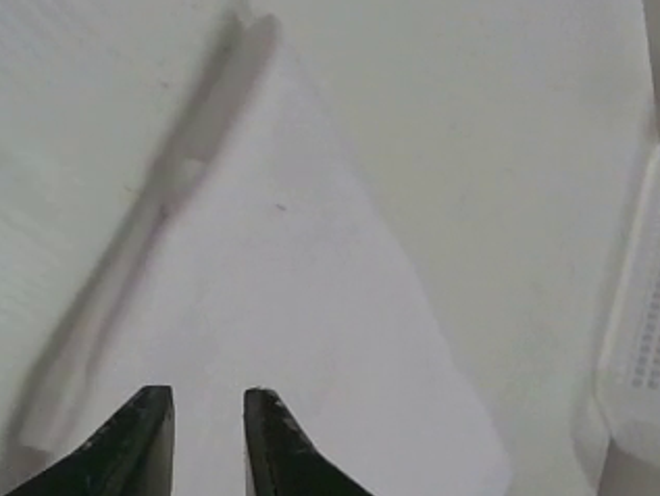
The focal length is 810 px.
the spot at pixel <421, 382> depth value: 396 mm.
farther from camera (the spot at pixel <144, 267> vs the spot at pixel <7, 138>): The spot at pixel <144, 267>.
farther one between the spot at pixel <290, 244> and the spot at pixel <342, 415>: The spot at pixel <342, 415>.
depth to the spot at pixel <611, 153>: 677 mm.
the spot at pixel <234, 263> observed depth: 252 mm.
